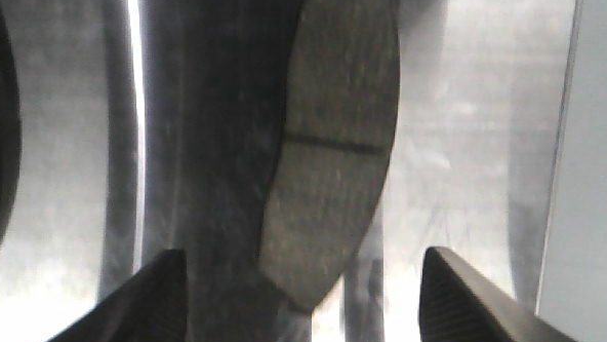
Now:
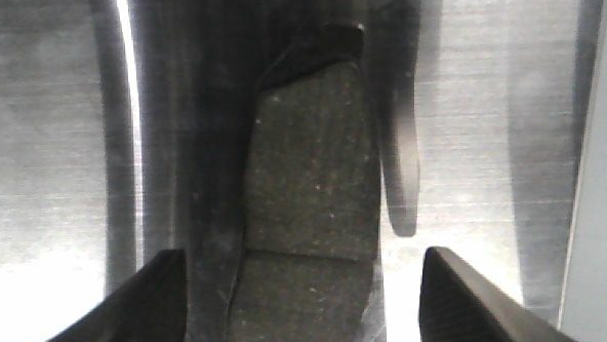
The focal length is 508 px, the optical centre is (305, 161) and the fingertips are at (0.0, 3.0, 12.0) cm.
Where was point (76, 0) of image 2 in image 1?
out of view
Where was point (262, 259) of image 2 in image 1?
[298, 144]
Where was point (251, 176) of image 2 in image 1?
[294, 67]
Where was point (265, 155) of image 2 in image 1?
[306, 49]
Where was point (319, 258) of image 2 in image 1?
[345, 146]
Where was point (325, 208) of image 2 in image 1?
[353, 99]
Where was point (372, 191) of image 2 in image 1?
[393, 85]
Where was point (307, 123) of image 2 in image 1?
[343, 21]
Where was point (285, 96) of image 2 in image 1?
out of view
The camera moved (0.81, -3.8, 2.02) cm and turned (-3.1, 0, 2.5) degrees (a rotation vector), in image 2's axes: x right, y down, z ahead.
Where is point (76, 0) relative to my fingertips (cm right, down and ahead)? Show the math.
Same point in image 1: out of view, so can't triangulate
Depth by eye ≈ 12.4 cm
Right of the camera = (x - centre x) * depth / focal length = (76 - 305) * 12.4 / 508 = -5.6 cm
Down from the camera = (y - centre y) * depth / focal length = (0 - 161) * 12.4 / 508 = -3.9 cm
From the fingertips = (right, down, depth) - fingertips = (-5.6, -3.9, 12.4) - (0.0, 3.0, 12.0) = (-5.6, -6.9, 0.4) cm
Between the fingers? no
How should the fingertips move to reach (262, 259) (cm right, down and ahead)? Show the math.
Same point in image 1: (298, 144)
Lens distortion: small
Corrected for the turn = (298, 144) rotated by (3.1, 0, -2.5) degrees = (297, 117)
Disparity in y = 117 - 259 = -142 px
Pixels from centre = 117 - 161 = -44 px
Depth = (focal length * move down - pixels from centre * move ahead) / disparity = (508 * (-3.8) - (-44) * 2.02) / (-142) = (-1930.4 - (-88.88)) / (-142) = -1841.52 / (-142) = 13.0 cm
Right of the camera = (x - centre x) * depth / focal length = (262 - 305) * 13.0 / 508 = -1.1 cm
Down from the camera = (y - centre y) * depth / focal length = (259 - 161) * 13.0 / 508 = 2.5 cm
From the fingertips = (right, down, depth) - fingertips = (-1.1, 2.5, 13.0) - (0.0, 3.0, 12.0) = (-1.1, -0.5, 1.0) cm
Between the fingers? maybe
